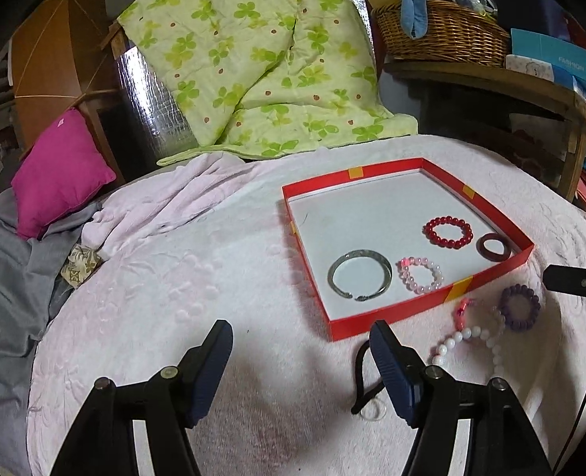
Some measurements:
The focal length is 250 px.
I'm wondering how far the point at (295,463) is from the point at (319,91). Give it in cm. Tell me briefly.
It's about 89.2 cm.
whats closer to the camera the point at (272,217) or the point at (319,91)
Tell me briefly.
the point at (272,217)
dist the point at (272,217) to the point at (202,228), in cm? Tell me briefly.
The distance is about 13.3 cm.
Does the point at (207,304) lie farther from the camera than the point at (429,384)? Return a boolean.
True
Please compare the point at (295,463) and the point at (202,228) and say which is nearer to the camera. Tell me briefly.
The point at (295,463) is in front.
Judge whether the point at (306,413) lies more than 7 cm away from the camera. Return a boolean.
True
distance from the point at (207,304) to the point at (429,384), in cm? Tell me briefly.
It comes to 24.9 cm.
